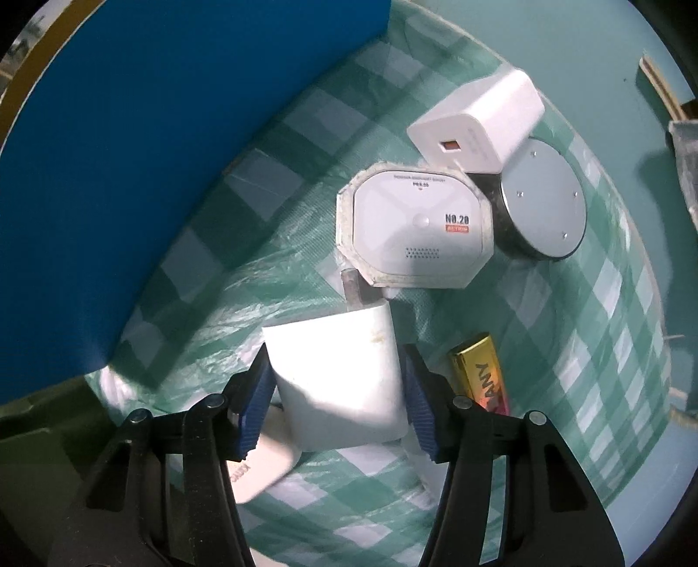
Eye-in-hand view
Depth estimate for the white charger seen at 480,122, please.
0.071 m
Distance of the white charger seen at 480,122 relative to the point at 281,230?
0.099 m
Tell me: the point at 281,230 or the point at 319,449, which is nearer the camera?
The point at 319,449
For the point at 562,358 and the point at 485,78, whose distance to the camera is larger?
The point at 562,358
